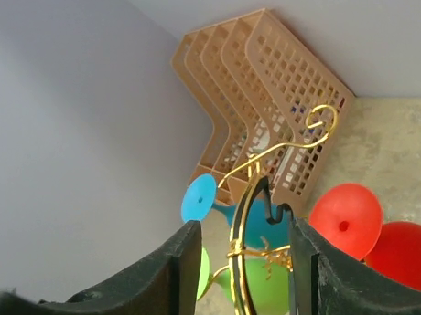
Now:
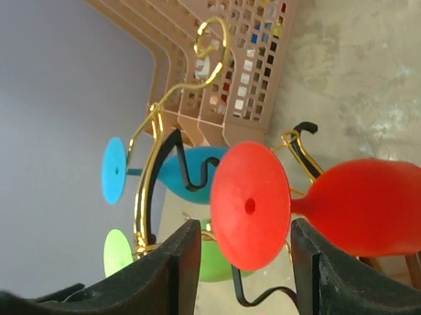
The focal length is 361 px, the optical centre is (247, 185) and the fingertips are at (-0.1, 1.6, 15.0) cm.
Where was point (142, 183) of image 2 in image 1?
[240, 207]
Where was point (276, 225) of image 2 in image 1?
[365, 244]
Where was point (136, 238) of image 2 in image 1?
[232, 245]
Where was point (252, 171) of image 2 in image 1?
[350, 202]
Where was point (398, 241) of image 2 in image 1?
out of view
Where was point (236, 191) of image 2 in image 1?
[333, 215]
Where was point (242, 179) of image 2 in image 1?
[340, 207]
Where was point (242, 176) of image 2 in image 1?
[341, 205]
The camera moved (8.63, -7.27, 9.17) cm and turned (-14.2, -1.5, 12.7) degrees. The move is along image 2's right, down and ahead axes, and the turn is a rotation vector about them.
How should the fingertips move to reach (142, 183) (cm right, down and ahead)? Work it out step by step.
Match in image 1: (240, 207)
Lens distortion: small
Corrected for the turn = (240, 207) rotated by (14.2, 1.5, -12.7) degrees = (244, 117)
Parallax in x = 244 - 142 = 102 px
Pixels from centre = 244 - 247 = -3 px
Depth = (focal length * move right - pixels from centre * move ahead) / parallax = (361 * 8.63 - (-3) * 9.17) / 102 = (3115.43 - (-27.51)) / 102 = 3142.94 / 102 = 30.8 cm
Right of the camera = (x - centre x) * depth / focal length = (142 - 247) * 30.8 / 361 = -9.0 cm
Down from the camera = (y - centre y) * depth / focal length = (183 - 185) * 30.8 / 361 = -0.2 cm
Offset = (right, down, depth) - fingertips = (-9.0, -0.2, 30.8) - (-0.1, 1.6, 15.0) = (-8.9, -1.8, 15.8) cm
Between the fingers? no
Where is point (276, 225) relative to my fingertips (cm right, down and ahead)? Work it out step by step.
Match in image 1: (365, 244)
Lens distortion: small
Corrected for the turn = (365, 244) rotated by (14.2, 1.5, -12.7) degrees = (376, 126)
Parallax in x = 376 - 276 = 100 px
Pixels from centre = 376 - 247 = 129 px
Depth = (focal length * move right - pixels from centre * move ahead) / parallax = (361 * 8.63 - 129 * 9.17) / 100 = (3115.43 - 1182.93) / 100 = 1932.5 / 100 = 19.3 cm
Right of the camera = (x - centre x) * depth / focal length = (276 - 247) * 19.3 / 361 = 1.6 cm
Down from the camera = (y - centre y) * depth / focal length = (225 - 185) * 19.3 / 361 = 2.1 cm
Offset = (right, down, depth) - fingertips = (1.6, 2.1, 19.3) - (-0.1, 1.6, 15.0) = (1.7, 0.5, 4.3) cm
Between the fingers? no
